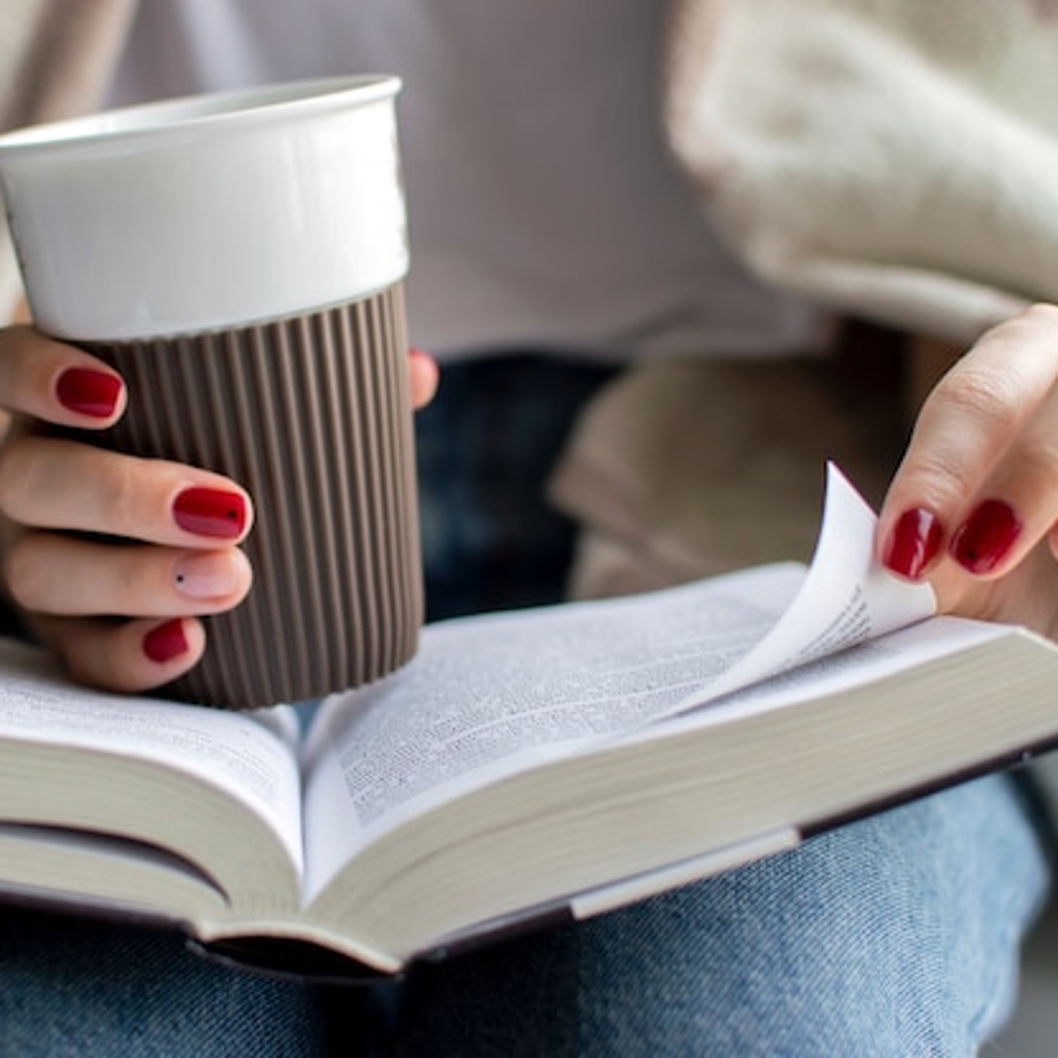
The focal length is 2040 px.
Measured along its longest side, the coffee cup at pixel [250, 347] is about 12.8 centimetres.
